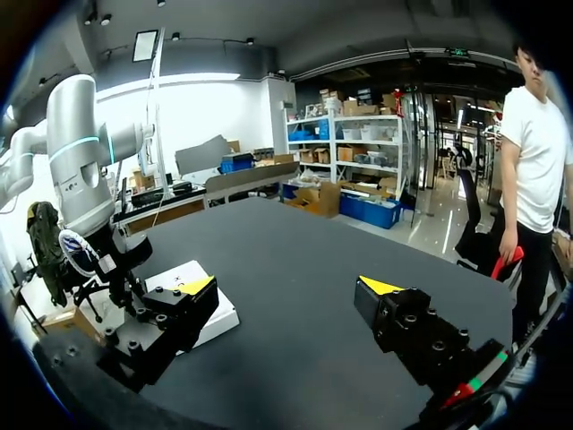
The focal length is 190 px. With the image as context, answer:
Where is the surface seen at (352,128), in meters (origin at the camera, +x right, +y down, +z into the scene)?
(1.013, -1.397, 2.674)

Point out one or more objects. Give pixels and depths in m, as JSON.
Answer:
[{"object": "box", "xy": [176, 271], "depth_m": 0.349}]

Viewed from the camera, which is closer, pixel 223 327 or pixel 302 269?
pixel 223 327

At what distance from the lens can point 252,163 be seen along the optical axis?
2427 mm

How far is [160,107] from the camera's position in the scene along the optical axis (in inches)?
90.21

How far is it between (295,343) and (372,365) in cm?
12.2

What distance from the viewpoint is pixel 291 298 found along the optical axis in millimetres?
332

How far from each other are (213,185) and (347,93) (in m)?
3.744

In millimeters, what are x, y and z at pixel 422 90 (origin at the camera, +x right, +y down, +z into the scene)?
(2726, -2556, 2484)

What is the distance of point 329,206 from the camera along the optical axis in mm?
2494

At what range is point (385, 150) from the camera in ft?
8.118

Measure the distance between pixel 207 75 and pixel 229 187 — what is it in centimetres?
232.0

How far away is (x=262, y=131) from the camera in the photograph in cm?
370.7

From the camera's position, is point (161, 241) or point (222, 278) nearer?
point (222, 278)

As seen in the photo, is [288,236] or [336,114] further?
[336,114]

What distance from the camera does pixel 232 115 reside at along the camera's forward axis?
3218 mm

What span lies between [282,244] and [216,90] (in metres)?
3.668

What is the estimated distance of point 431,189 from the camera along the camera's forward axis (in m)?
3.571
